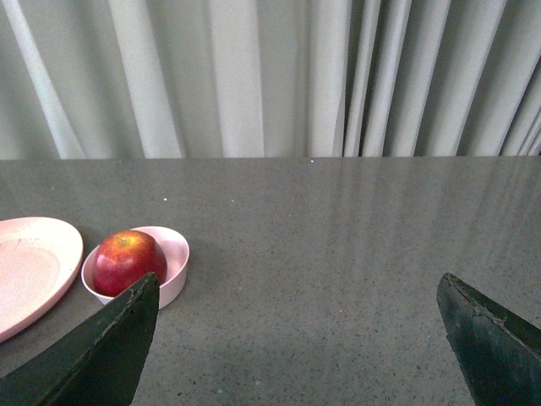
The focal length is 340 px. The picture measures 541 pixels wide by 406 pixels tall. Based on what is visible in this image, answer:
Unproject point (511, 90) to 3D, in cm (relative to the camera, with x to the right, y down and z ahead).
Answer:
(44.7, -21.6, 61.8)

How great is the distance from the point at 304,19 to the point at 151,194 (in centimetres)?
40.4

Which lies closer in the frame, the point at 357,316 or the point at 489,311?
the point at 489,311

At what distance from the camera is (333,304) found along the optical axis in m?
0.386

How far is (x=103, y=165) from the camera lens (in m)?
0.696

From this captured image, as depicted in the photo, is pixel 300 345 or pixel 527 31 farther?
pixel 527 31

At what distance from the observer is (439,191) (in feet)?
1.977

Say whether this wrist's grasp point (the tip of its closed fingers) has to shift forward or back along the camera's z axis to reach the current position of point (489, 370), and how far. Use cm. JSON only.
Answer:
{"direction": "back", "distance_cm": 2.1}

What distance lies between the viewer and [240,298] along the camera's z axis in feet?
1.290

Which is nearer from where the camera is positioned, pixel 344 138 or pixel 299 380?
pixel 299 380

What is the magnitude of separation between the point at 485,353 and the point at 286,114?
62.7cm

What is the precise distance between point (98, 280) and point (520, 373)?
38.0 cm

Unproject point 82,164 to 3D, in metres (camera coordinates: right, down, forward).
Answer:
(-0.395, -0.089, 0.700)

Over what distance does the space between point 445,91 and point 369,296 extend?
1.511 ft

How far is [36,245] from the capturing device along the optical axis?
1.540 feet

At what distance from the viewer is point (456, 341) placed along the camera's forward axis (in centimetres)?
9.1

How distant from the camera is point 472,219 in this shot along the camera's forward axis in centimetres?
52.7

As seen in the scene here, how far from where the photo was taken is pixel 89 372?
6.7 centimetres

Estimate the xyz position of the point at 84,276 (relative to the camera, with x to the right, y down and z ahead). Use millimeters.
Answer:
(-208, 77, 373)

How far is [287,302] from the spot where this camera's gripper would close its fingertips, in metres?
0.301

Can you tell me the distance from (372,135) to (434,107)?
13.2 centimetres

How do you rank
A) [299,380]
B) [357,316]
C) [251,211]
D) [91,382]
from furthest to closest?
[251,211] > [357,316] > [299,380] > [91,382]

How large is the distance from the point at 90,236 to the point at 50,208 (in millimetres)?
128

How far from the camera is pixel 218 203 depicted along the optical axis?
56.6 cm

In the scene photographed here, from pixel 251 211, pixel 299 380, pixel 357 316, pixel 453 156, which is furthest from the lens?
pixel 453 156

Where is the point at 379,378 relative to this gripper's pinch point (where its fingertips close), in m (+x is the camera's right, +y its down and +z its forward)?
(0.094, 0.138, 0.212)

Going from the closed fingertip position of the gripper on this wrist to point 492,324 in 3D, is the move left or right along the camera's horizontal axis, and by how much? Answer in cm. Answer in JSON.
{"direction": "right", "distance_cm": 4.4}
